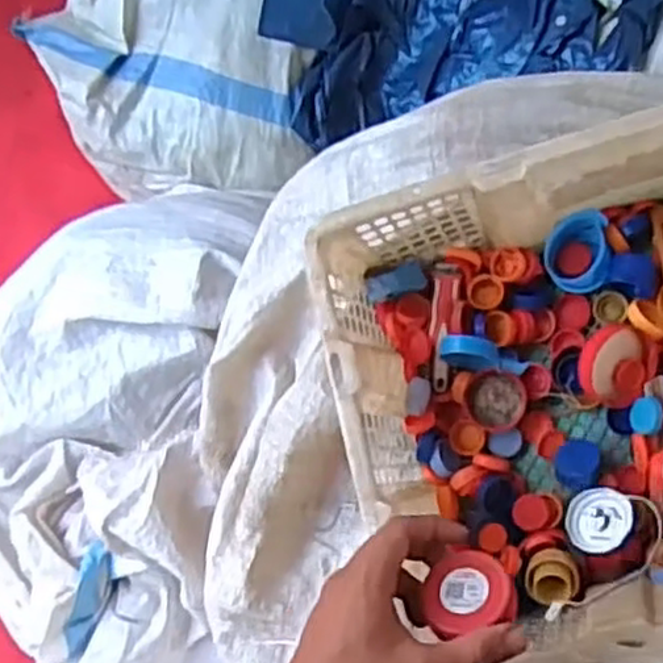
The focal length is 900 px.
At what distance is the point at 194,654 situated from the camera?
1.050 meters

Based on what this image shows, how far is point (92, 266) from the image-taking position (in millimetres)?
1019

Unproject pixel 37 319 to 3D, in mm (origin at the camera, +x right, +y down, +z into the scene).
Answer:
(-318, -11, 1036)

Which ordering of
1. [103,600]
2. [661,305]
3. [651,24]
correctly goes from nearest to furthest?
[661,305], [103,600], [651,24]

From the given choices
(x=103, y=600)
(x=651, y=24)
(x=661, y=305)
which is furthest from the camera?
(x=651, y=24)

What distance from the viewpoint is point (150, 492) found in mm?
896

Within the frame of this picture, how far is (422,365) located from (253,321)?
160mm

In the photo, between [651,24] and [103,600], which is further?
[651,24]

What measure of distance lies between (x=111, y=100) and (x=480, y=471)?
0.824m

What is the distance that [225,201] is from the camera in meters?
1.063

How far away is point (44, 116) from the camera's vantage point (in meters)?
1.718

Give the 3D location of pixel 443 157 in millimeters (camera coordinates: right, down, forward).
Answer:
(99, -149, 779)

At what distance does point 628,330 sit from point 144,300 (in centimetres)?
52.1

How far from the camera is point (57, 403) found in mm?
1022

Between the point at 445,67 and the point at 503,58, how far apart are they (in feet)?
0.311

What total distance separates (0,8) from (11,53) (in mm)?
73

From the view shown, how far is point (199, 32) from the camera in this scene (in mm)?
1274

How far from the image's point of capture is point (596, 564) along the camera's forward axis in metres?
0.718

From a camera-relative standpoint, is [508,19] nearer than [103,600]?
No

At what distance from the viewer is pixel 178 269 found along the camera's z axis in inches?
39.61

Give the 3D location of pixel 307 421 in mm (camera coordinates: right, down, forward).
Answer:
(-19, 78, 774)

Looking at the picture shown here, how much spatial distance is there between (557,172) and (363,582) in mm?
354
